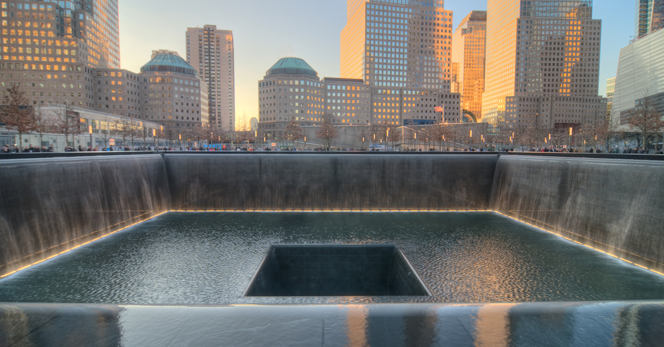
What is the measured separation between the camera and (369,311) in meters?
5.70

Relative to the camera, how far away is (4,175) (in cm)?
1385

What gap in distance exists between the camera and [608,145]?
53.1m

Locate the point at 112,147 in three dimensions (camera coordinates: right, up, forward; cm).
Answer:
(-3398, 402, 5006)

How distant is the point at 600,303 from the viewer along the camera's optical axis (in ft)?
20.8

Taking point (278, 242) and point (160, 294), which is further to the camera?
point (278, 242)

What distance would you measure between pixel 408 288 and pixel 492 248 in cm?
641

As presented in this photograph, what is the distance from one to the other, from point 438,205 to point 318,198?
1015cm

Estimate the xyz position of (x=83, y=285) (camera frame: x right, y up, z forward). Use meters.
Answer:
(-9.52, -4.28, 12.40)

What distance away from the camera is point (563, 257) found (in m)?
15.6

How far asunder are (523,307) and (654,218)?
12.8 metres

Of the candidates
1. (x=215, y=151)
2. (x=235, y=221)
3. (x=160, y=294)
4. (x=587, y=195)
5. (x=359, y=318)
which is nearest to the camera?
(x=359, y=318)

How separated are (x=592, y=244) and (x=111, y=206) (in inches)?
1093

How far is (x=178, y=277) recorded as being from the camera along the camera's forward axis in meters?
13.0

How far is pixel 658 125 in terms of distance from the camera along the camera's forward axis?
40594 millimetres

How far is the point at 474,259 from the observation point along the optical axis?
50.0ft

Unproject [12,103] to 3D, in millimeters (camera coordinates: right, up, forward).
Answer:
(-30831, 6780, 31266)

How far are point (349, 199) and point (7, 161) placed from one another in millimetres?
20602

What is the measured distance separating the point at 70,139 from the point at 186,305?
64885 millimetres

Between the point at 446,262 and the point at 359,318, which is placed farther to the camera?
the point at 446,262

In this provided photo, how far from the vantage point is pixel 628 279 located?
12891mm

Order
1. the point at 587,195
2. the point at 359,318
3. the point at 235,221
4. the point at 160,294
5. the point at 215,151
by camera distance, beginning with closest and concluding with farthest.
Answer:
the point at 359,318 < the point at 160,294 < the point at 587,195 < the point at 235,221 < the point at 215,151

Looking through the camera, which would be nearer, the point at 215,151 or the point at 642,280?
the point at 642,280
